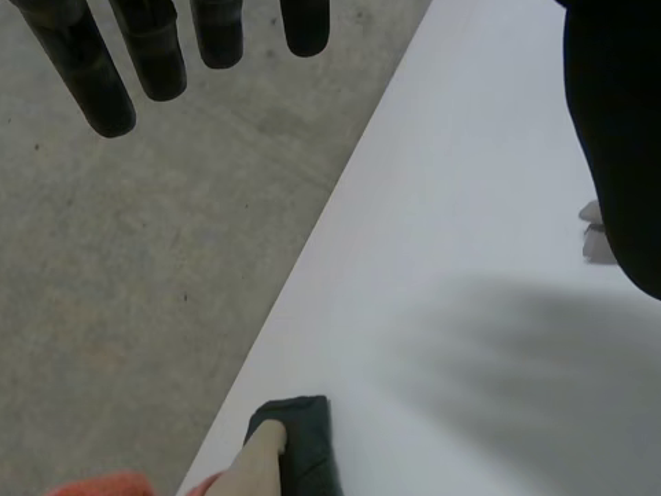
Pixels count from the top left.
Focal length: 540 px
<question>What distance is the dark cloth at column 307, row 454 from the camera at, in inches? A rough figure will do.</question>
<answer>13 in</answer>
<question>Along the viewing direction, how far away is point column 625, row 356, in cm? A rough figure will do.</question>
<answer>22 cm</answer>
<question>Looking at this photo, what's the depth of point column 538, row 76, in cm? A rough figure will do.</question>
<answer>38 cm</answer>
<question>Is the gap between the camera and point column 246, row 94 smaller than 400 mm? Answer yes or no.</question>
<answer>No</answer>
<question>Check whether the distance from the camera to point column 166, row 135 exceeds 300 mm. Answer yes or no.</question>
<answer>Yes</answer>
